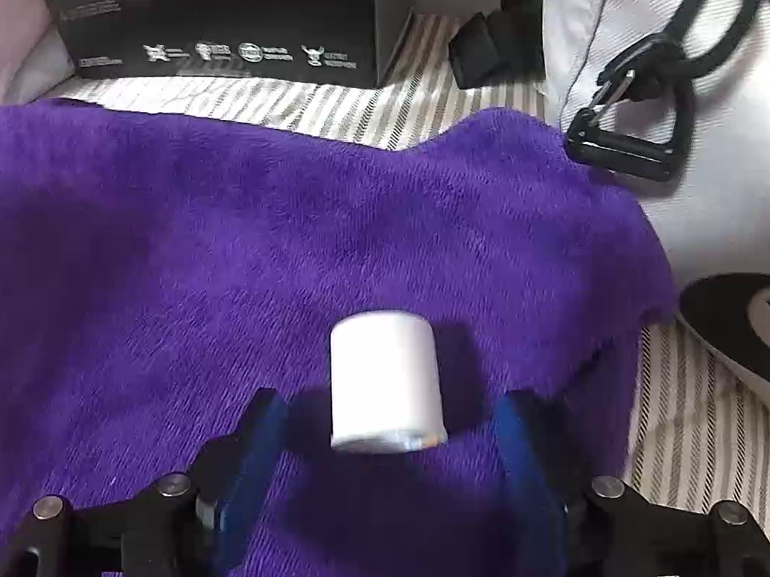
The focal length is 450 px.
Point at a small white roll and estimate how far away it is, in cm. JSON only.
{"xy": [387, 401], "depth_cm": 10.2}
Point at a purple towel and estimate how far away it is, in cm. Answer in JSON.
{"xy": [124, 273], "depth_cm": 14.9}
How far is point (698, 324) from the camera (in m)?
0.122
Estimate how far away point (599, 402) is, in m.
0.102
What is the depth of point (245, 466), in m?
0.084
